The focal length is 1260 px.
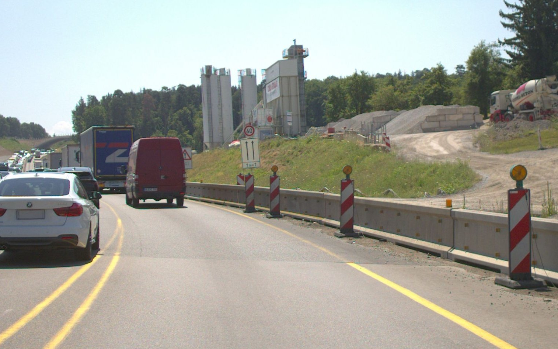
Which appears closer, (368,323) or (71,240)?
(368,323)

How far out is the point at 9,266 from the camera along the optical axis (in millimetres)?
20214

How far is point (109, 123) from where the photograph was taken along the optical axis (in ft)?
253

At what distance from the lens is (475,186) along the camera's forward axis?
5664 cm

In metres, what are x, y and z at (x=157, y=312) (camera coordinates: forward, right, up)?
(13.58, -1.30, -1.47)

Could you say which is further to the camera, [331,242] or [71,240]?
[331,242]

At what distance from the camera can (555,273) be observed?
1552 cm

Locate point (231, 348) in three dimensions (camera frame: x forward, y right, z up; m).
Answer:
(10.81, -0.41, -1.48)

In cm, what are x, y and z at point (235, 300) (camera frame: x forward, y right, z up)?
(1465, -50, -145)

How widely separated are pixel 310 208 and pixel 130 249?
11597 mm

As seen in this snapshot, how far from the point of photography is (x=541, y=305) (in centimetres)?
1369

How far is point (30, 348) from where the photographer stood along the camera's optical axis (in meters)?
10.9

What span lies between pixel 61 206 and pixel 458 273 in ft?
20.5

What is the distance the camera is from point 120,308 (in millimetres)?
14002

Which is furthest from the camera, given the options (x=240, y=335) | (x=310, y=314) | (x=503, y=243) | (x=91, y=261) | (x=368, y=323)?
(x=91, y=261)

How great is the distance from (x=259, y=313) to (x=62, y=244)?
6.96 meters

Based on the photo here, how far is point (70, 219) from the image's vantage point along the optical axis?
1966cm

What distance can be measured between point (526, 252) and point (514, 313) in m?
2.73

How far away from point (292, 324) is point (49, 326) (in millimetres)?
2370

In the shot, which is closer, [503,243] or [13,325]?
[13,325]

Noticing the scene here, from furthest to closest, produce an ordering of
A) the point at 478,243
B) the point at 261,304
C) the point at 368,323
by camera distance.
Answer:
the point at 478,243 > the point at 261,304 > the point at 368,323

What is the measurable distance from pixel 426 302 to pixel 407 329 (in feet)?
7.72

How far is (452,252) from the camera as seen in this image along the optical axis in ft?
66.1
